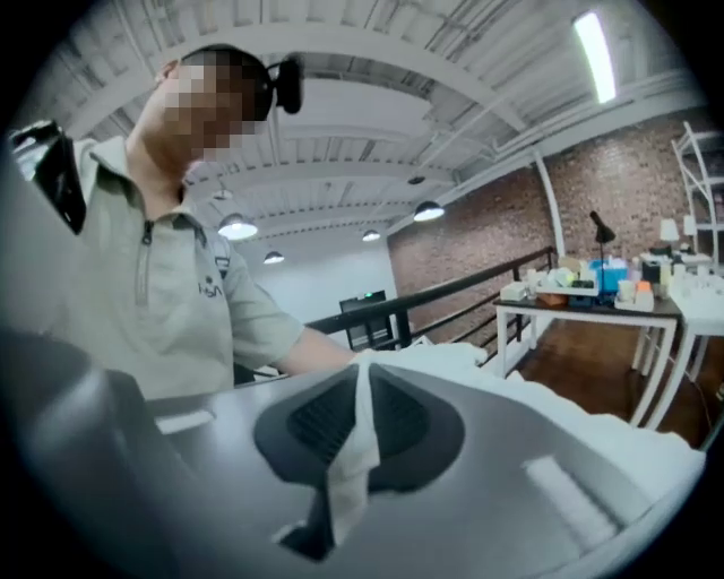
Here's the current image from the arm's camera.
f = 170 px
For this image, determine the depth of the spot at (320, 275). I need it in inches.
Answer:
222.3 inches
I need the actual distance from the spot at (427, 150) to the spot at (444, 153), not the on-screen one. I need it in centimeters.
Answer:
40.7 centimeters
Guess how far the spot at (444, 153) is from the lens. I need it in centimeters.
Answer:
247.3 centimeters
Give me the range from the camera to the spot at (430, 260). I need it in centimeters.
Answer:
468.7 centimeters
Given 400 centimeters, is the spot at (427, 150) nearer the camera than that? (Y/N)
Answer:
Y
